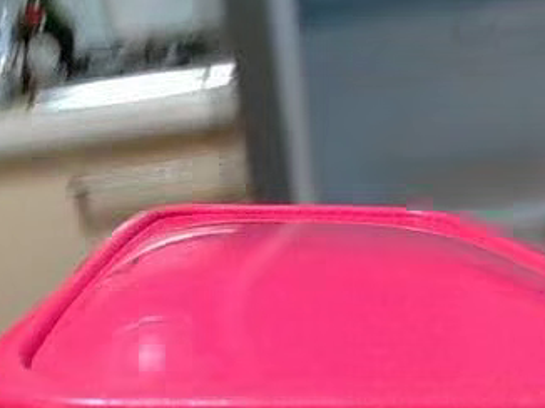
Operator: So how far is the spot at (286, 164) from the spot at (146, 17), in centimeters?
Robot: 75.9 centimeters
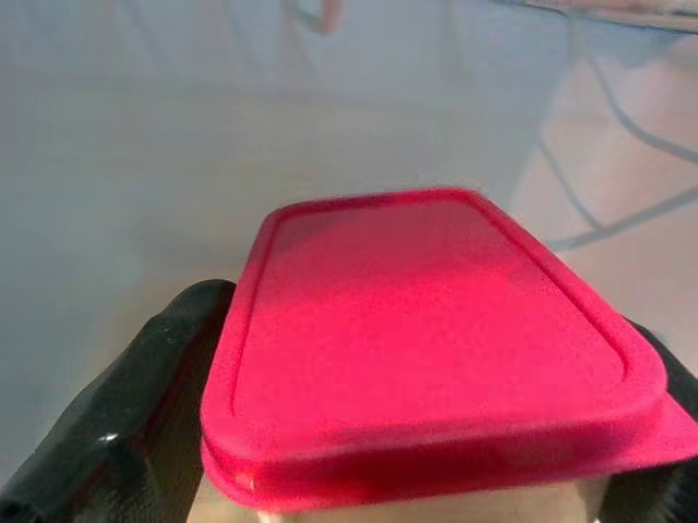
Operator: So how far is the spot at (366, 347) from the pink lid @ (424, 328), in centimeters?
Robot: 0.9 centimeters
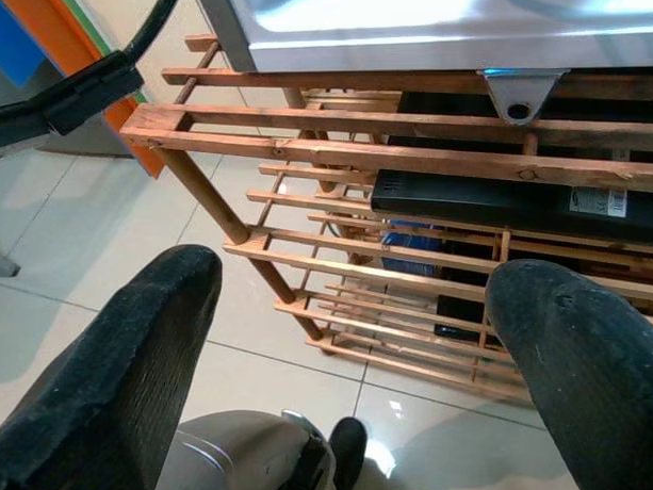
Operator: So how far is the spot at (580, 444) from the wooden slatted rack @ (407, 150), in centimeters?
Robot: 20.0 centimeters
